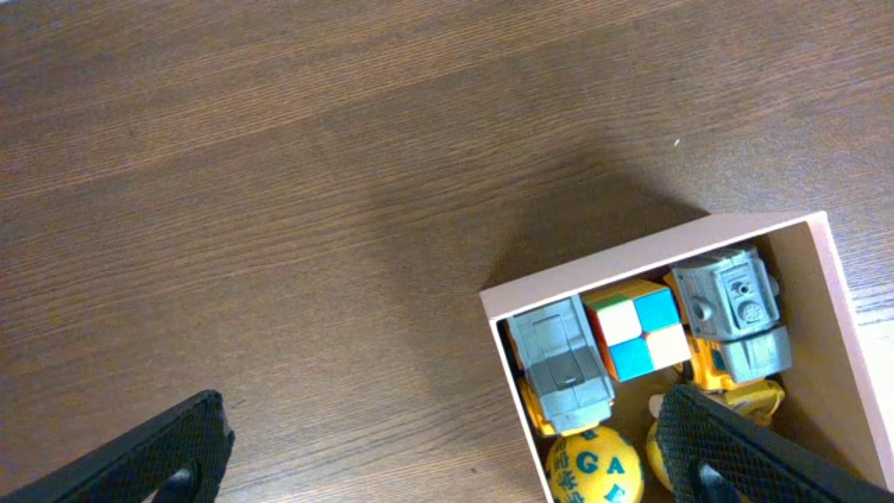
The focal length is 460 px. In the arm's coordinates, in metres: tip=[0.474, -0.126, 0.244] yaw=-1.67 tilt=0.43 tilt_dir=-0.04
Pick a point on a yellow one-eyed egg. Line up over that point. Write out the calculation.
Yellow one-eyed egg: pixel (594, 467)
Going straight down, the gripper lands at: (456, 288)
Offset right in the image ≈ 0.086 m
Offset up in the image ≈ -0.101 m
Image right, in the arm's axes = (cos(yaw), sin(yaw)) = (cos(-1.67), sin(-1.67)) = (-0.099, -0.995)
Image up, in the arm's axes = (-sin(yaw), cos(yaw)) = (0.995, -0.099)
Move = offset right × image right + offset up × image up = 0.086 × (-0.099, -0.995) + (-0.101) × (0.995, -0.099) = (-0.109, -0.076) m
Goal = tip + move = (0.474, -0.126) + (-0.109, -0.076) = (0.365, -0.202) m
Length of the move = √((-0.109)² + (-0.076)²) = 0.133 m
Lined up before moving (within 0.02 m)? 0.133 ≥ 0.02, so no
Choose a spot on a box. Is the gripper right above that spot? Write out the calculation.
Box: pixel (830, 419)
Going straight down, the gripper lands at: (456, 288)
Offset right in the image ≈ 0.232 m
Offset up in the image ≈ -0.071 m
Image right, in the arm's axes = (cos(yaw), sin(yaw)) = (cos(-1.67), sin(-1.67)) = (-0.099, -0.995)
Image up, in the arm's axes = (-sin(yaw), cos(yaw)) = (0.995, -0.099)
Move = offset right × image right + offset up × image up = 0.232 × (-0.099, -0.995) + (-0.071) × (0.995, -0.099) = (-0.094, -0.224) m
Goal = tip + move = (0.474, -0.126) + (-0.094, -0.224) = (0.380, -0.350) m
Length of the move = √((-0.094)² + (-0.224)²) = 0.243 m
Lined up (within 0.02 m)? 0.243 ≥ 0.02, so no
